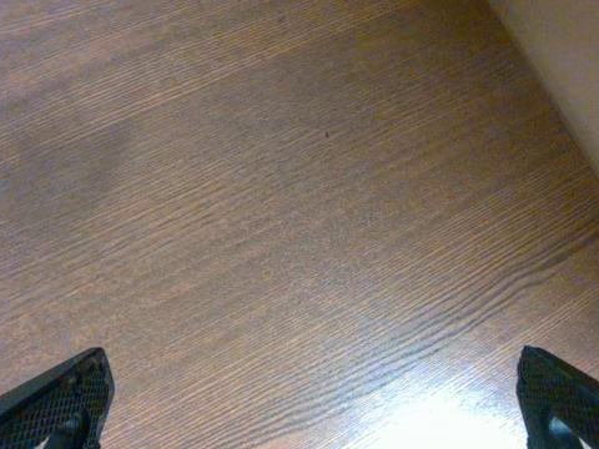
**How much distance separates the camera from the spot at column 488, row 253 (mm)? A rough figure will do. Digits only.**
331

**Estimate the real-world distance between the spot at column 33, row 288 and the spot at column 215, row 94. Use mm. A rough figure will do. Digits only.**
197

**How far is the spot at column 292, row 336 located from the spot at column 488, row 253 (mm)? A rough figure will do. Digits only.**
174

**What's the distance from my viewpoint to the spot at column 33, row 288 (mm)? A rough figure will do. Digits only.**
285

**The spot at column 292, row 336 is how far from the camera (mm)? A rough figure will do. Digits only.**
300

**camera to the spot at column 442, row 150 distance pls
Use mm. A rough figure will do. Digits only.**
344

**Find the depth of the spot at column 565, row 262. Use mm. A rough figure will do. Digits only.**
338

